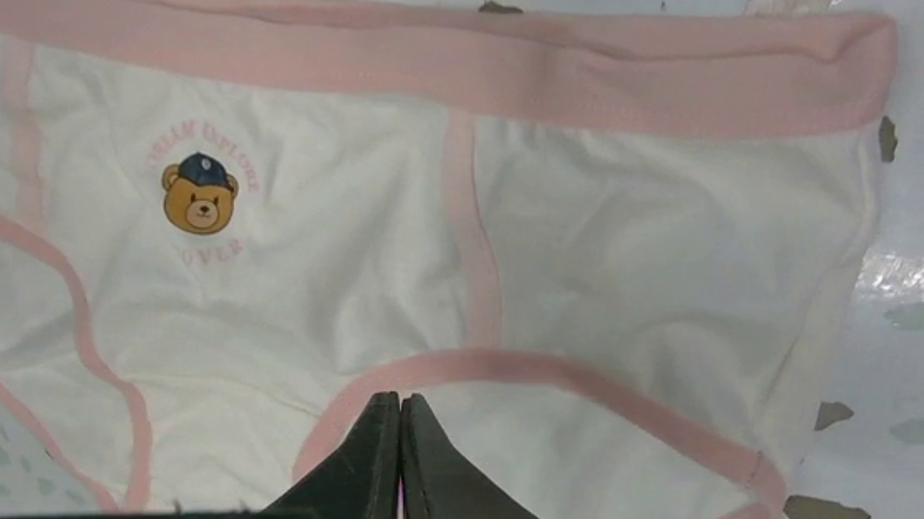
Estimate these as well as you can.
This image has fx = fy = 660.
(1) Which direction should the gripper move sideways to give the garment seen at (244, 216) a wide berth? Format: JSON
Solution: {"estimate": "right"}
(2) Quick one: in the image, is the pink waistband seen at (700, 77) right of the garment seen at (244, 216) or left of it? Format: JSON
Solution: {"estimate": "right"}
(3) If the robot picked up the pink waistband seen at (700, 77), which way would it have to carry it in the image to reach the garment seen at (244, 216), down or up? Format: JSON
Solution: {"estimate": "down"}
